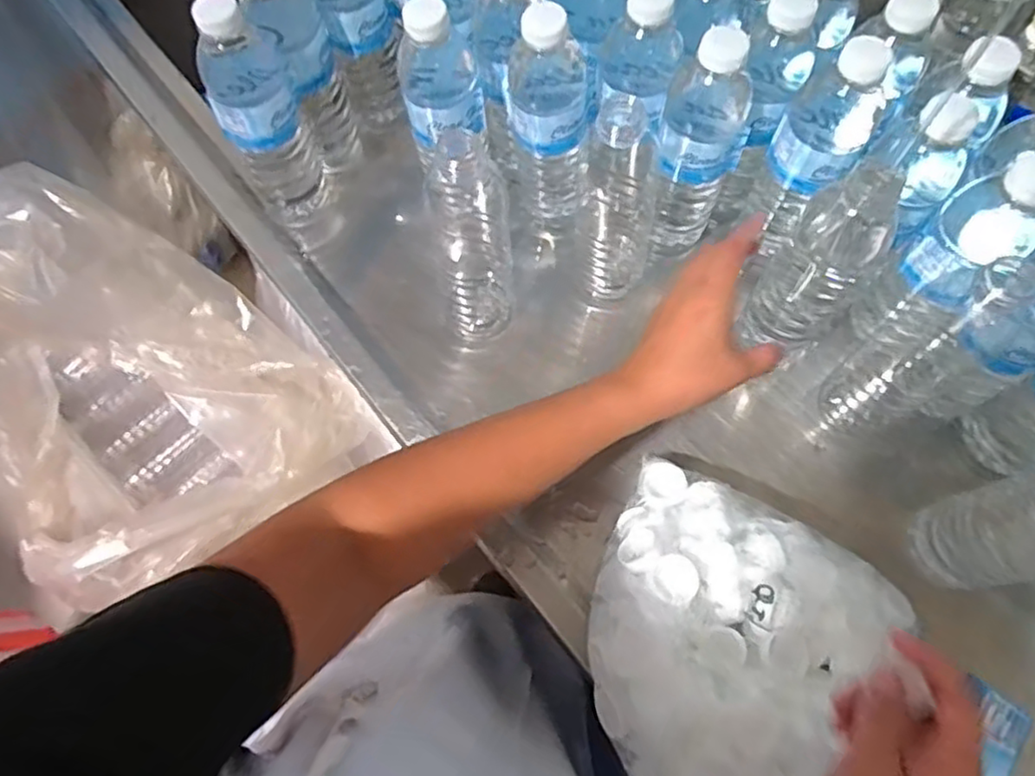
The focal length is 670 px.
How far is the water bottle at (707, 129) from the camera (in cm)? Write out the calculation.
Endpoints: (729, 25), (668, 260)
True size ≈ 19.4 cm
Apparent size = √((729 − 668)² + (260 − 25)²) = 243 px
Depth = focal length × true size / apparent size = 670 × 19.4 / 243 = 53.5 cm
